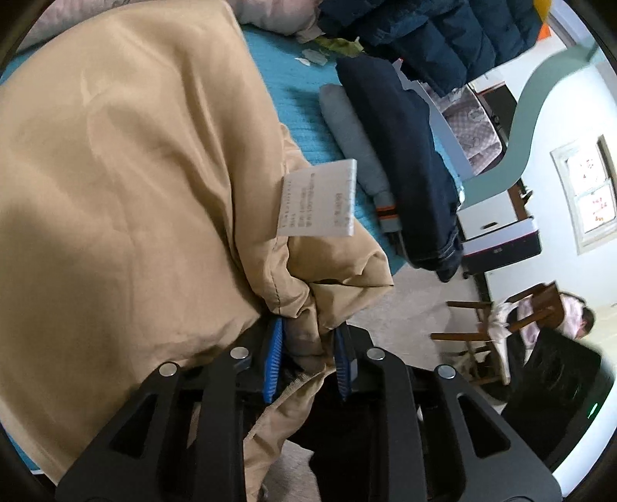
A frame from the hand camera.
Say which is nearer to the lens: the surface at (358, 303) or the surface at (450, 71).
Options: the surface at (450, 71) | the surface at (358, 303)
the surface at (358, 303)
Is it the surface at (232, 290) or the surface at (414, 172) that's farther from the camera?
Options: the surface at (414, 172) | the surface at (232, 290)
the surface at (414, 172)
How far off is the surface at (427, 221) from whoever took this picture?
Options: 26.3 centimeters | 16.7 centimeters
26.3 centimeters
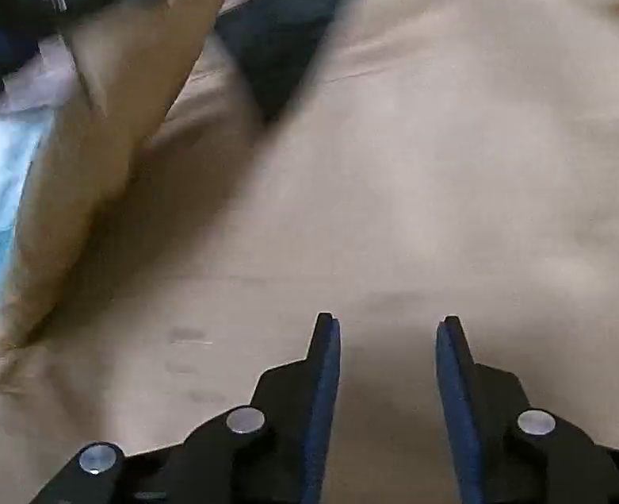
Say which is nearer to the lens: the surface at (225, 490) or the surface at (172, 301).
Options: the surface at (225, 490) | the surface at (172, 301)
the surface at (225, 490)
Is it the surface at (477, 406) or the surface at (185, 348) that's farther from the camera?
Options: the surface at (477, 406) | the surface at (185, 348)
the surface at (185, 348)
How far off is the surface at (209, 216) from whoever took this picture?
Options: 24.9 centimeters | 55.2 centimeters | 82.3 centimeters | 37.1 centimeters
24.9 centimeters
